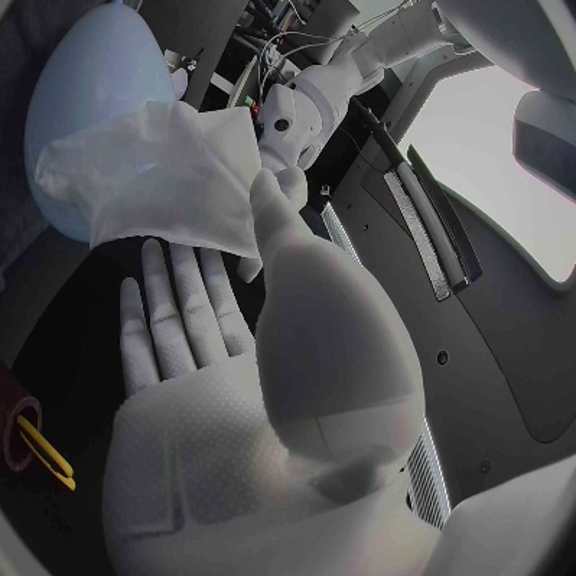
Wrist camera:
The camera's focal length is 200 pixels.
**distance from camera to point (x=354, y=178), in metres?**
About 2.492m from the camera.

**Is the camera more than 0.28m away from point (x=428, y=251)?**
Yes

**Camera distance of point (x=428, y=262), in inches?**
Point (x=428, y=262) sits about 17.7in away.

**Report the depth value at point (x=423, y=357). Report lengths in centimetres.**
It's 128.5cm away.

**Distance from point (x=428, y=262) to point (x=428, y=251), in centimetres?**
Best guess: 2.3cm.

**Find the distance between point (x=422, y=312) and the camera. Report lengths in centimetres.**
It's roughly 137.7cm from the lens.

